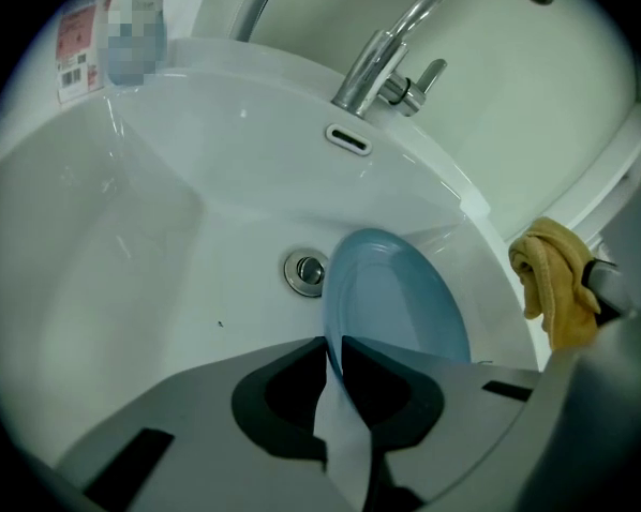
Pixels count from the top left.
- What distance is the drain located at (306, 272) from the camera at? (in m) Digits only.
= 0.186
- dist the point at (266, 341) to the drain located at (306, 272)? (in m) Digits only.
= 0.084
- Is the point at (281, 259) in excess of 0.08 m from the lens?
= yes
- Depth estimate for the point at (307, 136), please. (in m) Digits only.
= 0.143
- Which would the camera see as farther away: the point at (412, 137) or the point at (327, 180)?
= point at (412, 137)
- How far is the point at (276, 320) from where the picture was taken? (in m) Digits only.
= 0.152
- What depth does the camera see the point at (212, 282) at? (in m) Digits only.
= 0.142
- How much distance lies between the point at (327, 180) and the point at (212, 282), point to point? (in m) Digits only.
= 0.163
